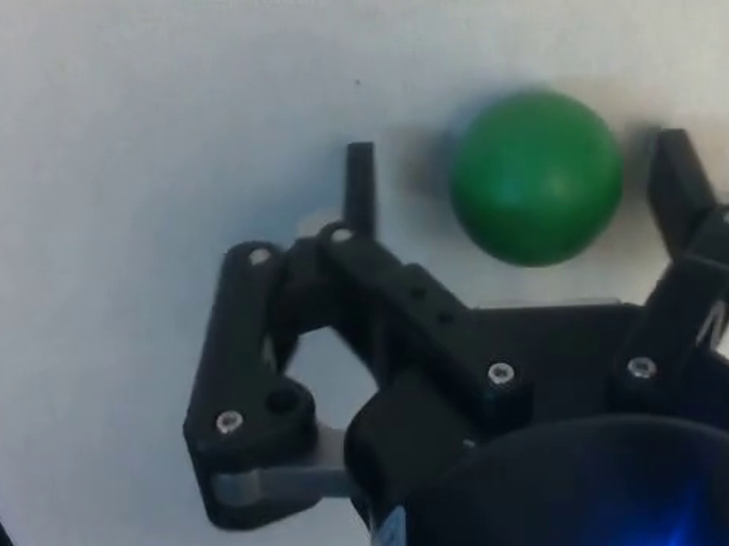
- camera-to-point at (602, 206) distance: 22.6 centimeters
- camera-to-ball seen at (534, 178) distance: 22.0 centimeters
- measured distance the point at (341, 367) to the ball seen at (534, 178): 12.1 centimeters
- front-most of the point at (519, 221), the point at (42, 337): The point at (519, 221)
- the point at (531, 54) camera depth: 24.2 centimeters
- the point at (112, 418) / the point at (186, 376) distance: 3.8 centimeters
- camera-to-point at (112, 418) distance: 34.4 centimeters
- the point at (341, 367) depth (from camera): 31.8 centimeters
